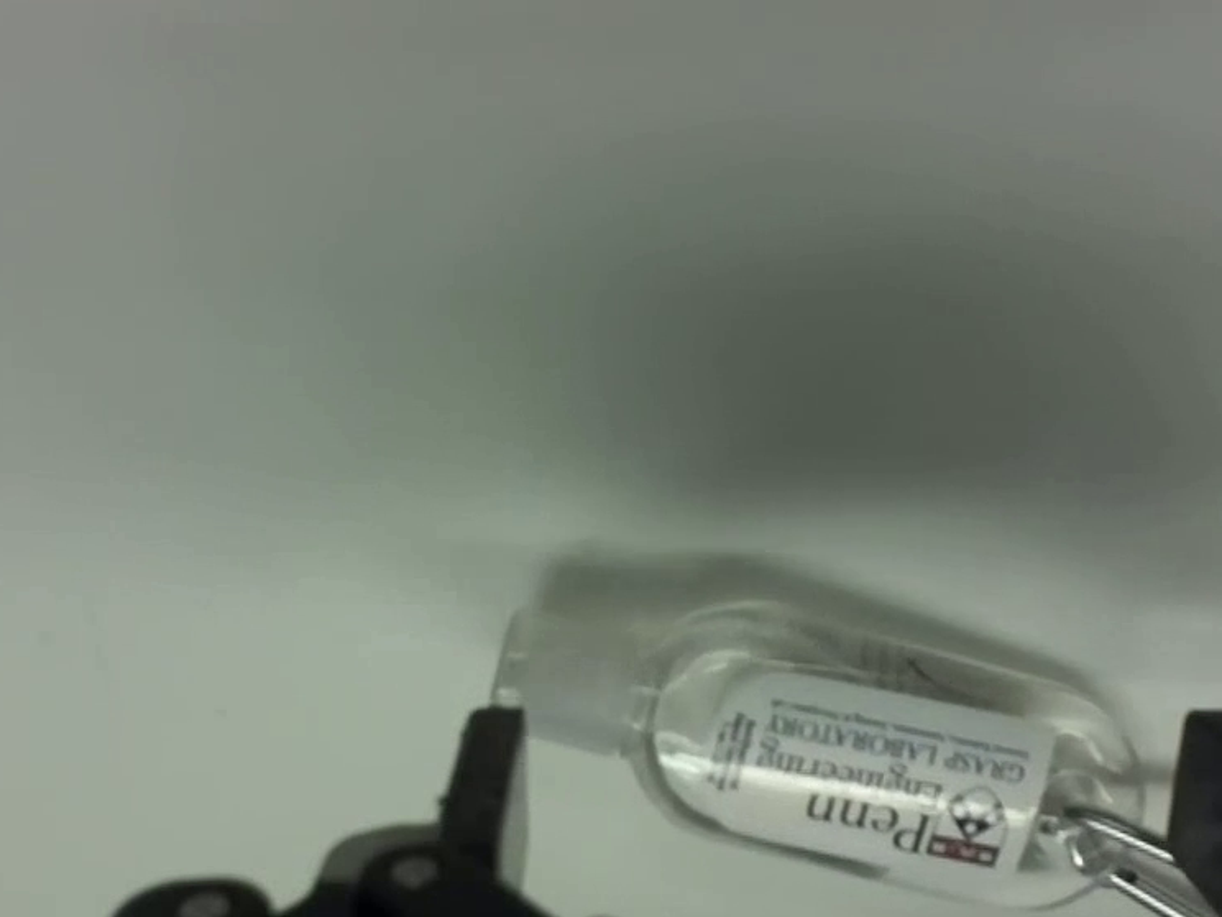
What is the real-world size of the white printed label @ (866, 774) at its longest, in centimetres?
4.8 centimetres

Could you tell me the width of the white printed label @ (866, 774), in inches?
1.0 inches

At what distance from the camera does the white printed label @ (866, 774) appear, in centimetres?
17.9 centimetres

